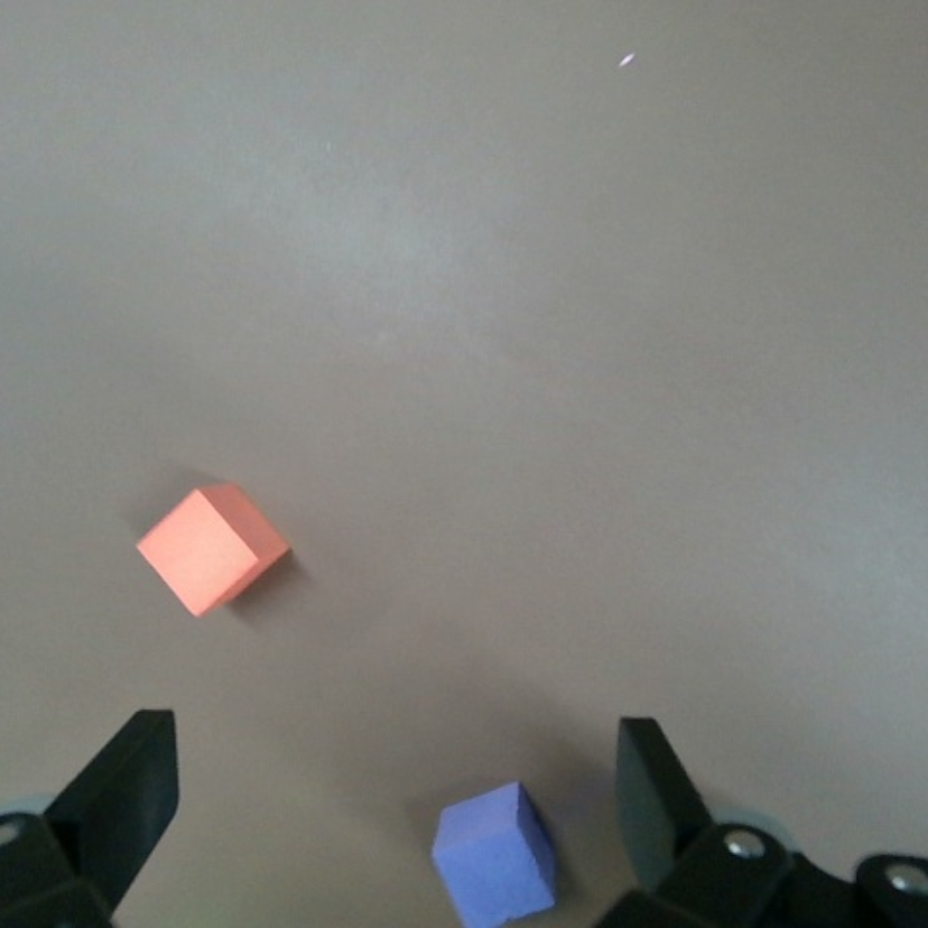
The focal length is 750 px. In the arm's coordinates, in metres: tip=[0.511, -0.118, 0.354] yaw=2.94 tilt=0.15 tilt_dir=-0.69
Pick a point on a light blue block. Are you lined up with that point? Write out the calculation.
Light blue block: pixel (492, 855)
Where the gripper would land: (499, 551)
Error right in the image ≈ -0.003 m
Error up in the image ≈ -0.185 m
Image right, in the arm's axes = (cos(yaw), sin(yaw)) = (cos(2.94), sin(2.94)) = (-0.980, 0.200)
Image up, in the arm's axes = (-sin(yaw), cos(yaw)) = (-0.200, -0.980)
Move = error right × image right + error up × image up = -0.003 × (-0.980, 0.200) + (-0.185) × (-0.200, -0.980) = (0.040, 0.181) m
New position = tip + move = (0.511, -0.118) + (0.040, 0.181) = (0.551, 0.063) m
Distance to move = √(0.040² + 0.181²) = 0.185 m
Lined up (within 0.02 m)? 0.185 ≥ 0.02, so no
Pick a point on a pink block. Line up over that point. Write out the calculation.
Pink block: pixel (213, 546)
Where the gripper would land: (499, 551)
Error right in the image ≈ -0.182 m
Error up in the image ≈ 0.011 m
Image right, in the arm's axes = (cos(yaw), sin(yaw)) = (cos(2.94), sin(2.94)) = (-0.980, 0.200)
Image up, in the arm's axes = (-sin(yaw), cos(yaw)) = (-0.200, -0.980)
Move = error right × image right + error up × image up = -0.182 × (-0.980, 0.200) + 0.011 × (-0.200, -0.980) = (0.176, -0.047) m
New position = tip + move = (0.511, -0.118) + (0.176, -0.047) = (0.687, -0.165) m
Distance to move = √(0.176² + (-0.047)²) = 0.182 m
Lined up before moving (within 0.02 m)? 0.182 ≥ 0.02, so no
